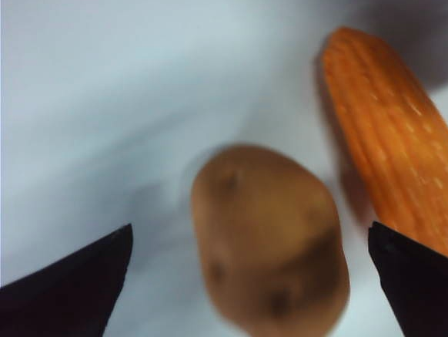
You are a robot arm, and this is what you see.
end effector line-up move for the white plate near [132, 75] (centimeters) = left by 7.4; up by 4.7
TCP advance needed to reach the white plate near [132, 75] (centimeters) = 10.7
